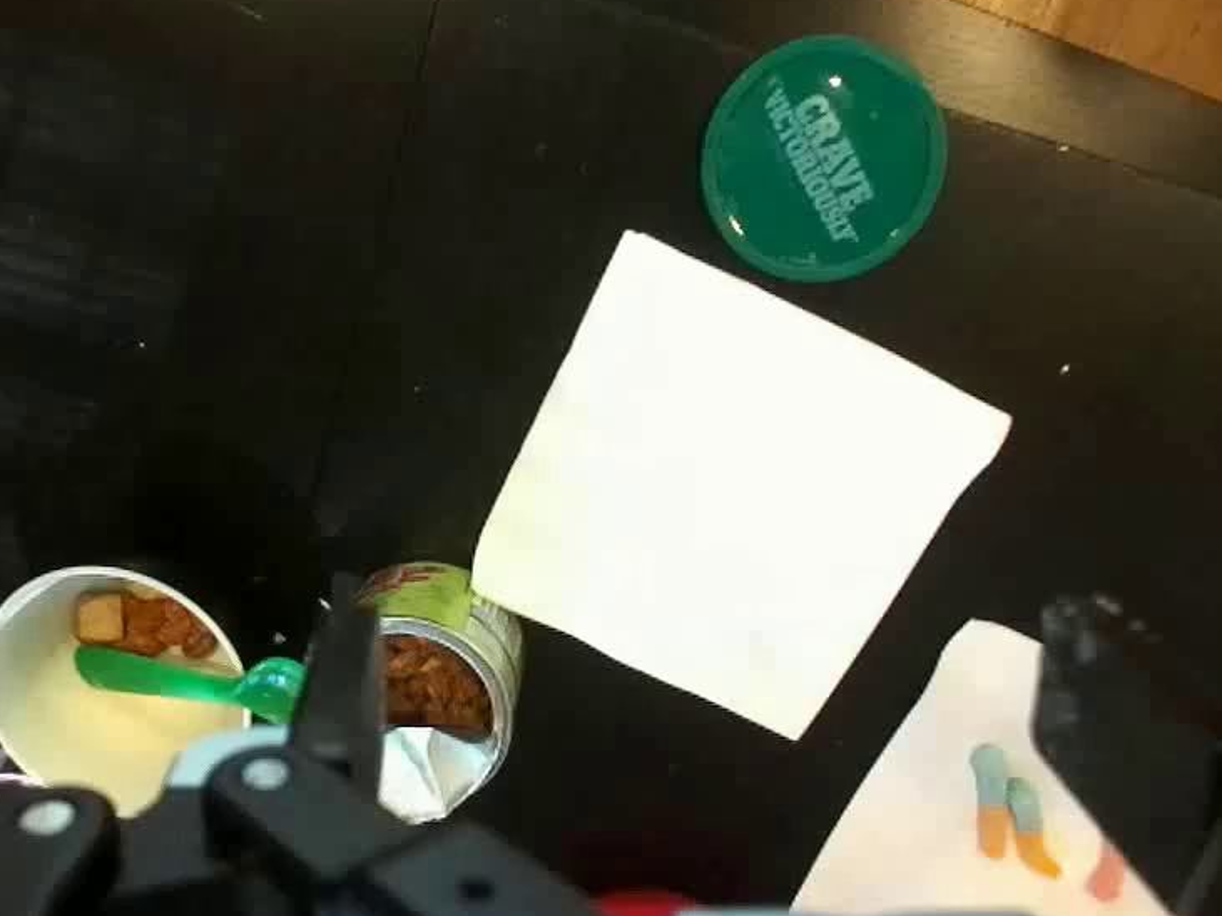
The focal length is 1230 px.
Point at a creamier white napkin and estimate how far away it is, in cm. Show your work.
Pixel: (744, 468)
Edge pixels: (541, 403), (905, 579)
Apparent span = sqrt((905 - 541)^2 + (579 - 403)^2) = 404 px
Physical span: about 16.7 cm
Depth = focal length * physical span / apparent span = 1230 * 16.7 / 404 = 50.8 cm
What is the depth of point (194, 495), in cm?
54.5
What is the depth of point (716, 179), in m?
0.464
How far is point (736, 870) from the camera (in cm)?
56.3
